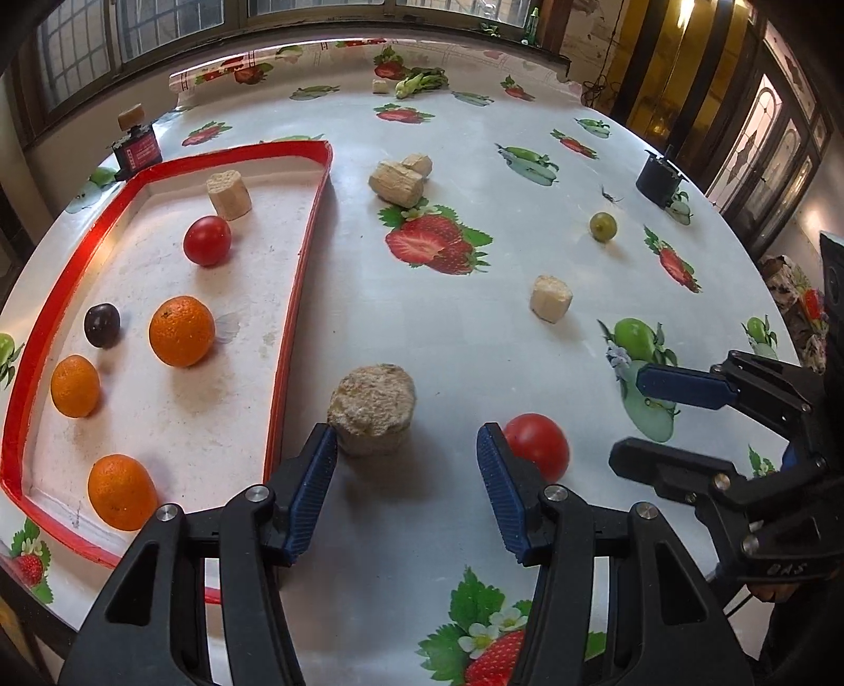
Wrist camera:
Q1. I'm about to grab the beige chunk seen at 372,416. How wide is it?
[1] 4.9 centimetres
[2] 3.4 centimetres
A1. 2

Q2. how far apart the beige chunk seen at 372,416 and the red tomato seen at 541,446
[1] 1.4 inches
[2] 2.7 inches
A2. 2

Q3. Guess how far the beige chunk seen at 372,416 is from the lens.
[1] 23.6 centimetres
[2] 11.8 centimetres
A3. 2

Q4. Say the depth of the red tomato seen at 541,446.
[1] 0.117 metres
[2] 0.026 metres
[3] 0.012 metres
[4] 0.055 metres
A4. 1

